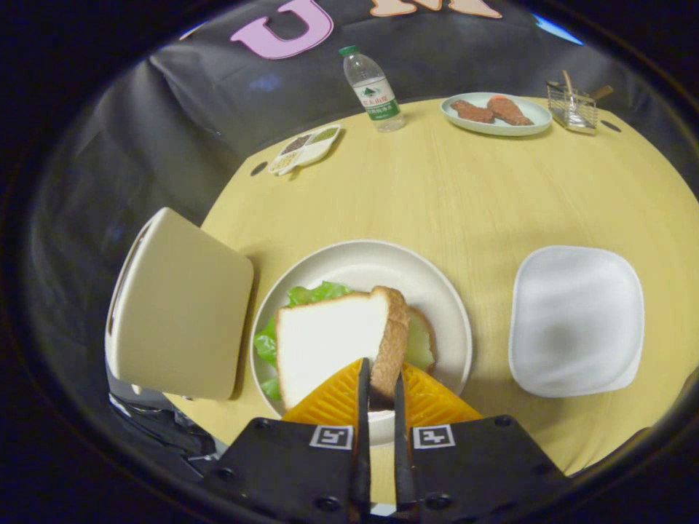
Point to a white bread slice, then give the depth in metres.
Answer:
(330, 341), 0.162 metres

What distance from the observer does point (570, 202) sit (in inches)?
7.17

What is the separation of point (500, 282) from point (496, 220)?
84mm

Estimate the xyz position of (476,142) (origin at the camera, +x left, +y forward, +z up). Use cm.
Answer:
(-19.4, 30.0, 22.7)

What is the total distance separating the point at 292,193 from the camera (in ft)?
1.357

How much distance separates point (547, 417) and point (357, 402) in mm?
167

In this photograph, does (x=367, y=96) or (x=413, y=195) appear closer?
(x=413, y=195)

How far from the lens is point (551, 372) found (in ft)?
0.382

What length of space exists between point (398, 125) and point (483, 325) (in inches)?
17.24

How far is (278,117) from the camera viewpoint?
2.098 feet

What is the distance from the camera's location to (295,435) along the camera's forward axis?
0.198ft

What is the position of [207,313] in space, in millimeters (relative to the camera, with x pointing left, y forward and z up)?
(168, 238, -65)

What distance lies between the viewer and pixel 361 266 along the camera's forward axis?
24.6 cm

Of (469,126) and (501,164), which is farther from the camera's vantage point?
(469,126)

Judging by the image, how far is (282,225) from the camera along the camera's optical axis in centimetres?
37.0

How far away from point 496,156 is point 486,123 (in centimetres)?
10.6

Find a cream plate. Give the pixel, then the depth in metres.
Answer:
[422, 281], 0.204 metres

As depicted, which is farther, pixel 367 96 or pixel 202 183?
pixel 202 183

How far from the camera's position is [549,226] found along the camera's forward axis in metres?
0.185
